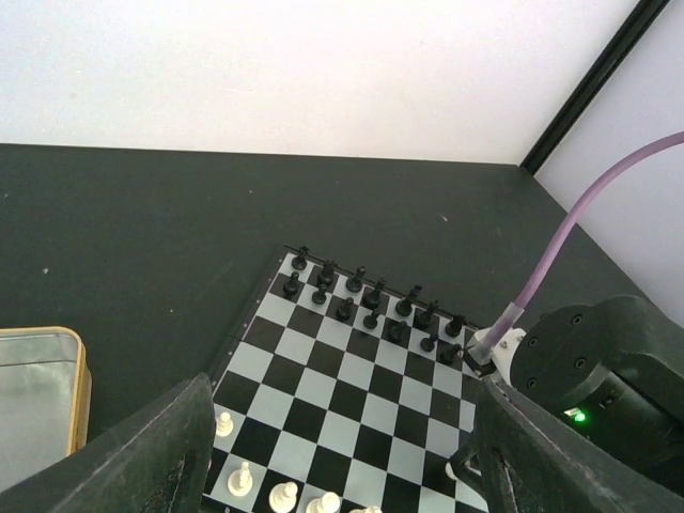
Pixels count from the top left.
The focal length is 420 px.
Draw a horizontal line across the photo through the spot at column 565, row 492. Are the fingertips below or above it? The fingertips appear above the spot at column 565, row 492 in the photo.
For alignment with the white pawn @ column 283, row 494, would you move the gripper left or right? That's left.
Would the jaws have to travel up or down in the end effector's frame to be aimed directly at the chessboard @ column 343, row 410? You'd move down.
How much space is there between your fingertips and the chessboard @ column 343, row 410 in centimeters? About 29.3 cm from the chessboard.
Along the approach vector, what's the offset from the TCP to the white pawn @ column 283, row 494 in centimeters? 12.8 cm forward.
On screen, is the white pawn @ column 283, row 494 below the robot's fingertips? Yes.
